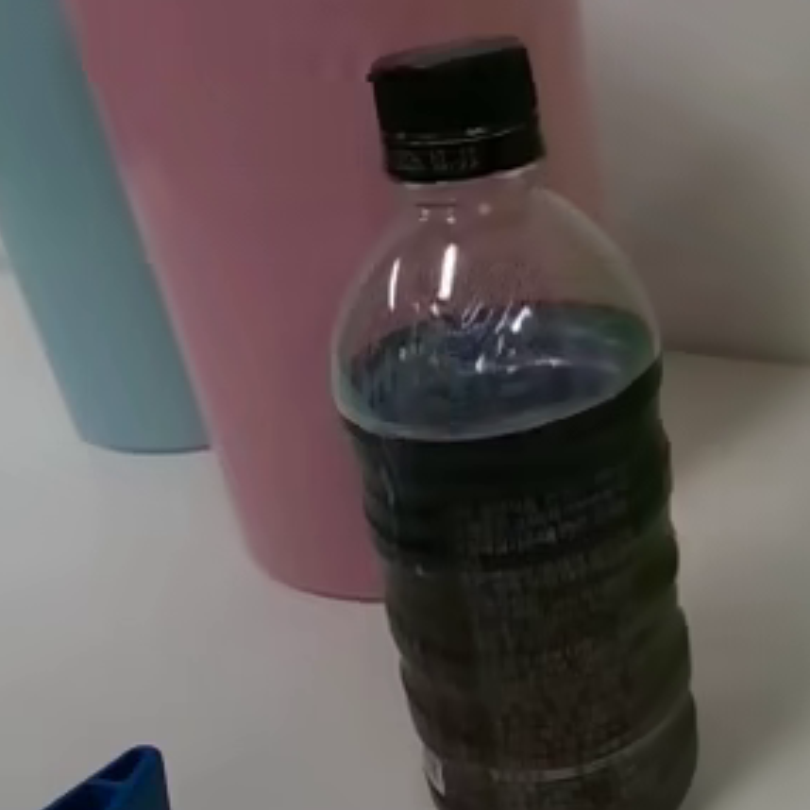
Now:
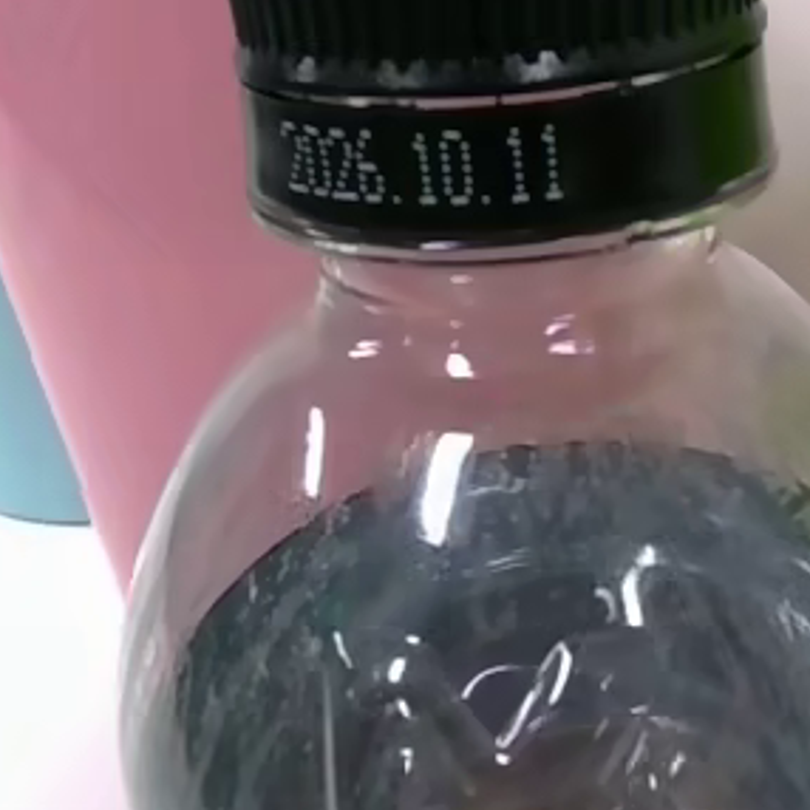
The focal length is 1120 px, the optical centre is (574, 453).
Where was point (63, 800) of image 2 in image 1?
[177, 598]
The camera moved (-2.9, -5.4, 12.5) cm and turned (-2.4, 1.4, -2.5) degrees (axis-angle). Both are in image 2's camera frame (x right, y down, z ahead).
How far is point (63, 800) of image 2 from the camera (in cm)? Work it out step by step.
In image 1: (177, 598)
Lens distortion: small
Without the rotation = (177, 598) rotated by (2.4, -1.4, 2.5) degrees = (143, 534)
Disparity in y = 534 - 800 = -266 px
Pixels from centre = 534 - 453 = 81 px
Depth = (focal length * move down - pixels from centre * move ahead) / disparity = (1120 * (-5.4) - 81 * 12.5) / (-266) = (-6048 - 1012.5) / (-266) = -7060.5 / (-266) = 26.5 cm
